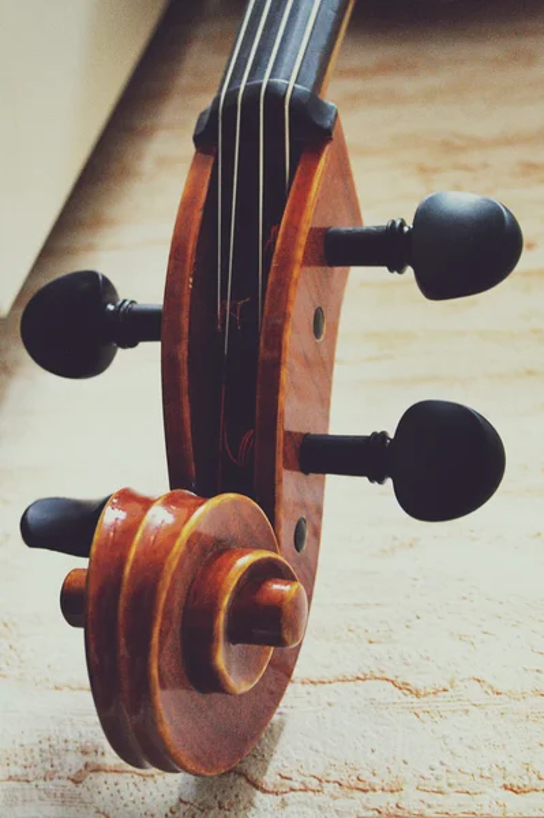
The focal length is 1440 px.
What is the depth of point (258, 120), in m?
0.293
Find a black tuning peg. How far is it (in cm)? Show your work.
Position in the image: (421, 458)
Opposite edges: (299, 456), (503, 464)
Apparent size = sqrt((503 - 299)^2 + (464 - 456)^2) = 204 px
Actual size ≈ 3.8 cm
Distance from the camera = focal length * actual size / apparent size = 1440 * 3.8 / 204 = 26.8 cm
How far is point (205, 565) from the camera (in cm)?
24.4
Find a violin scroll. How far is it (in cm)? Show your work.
Position in the image: (182, 623)
Opposite edges: (149, 498), (220, 770)
Apparent size = sqrt((220 - 149)^2 + (770 - 498)^2) = 281 px
Actual size ≈ 4.7 cm
Distance from the camera = focal length * actual size / apparent size = 1440 * 4.7 / 281 = 24.1 cm
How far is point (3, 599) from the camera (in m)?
0.352
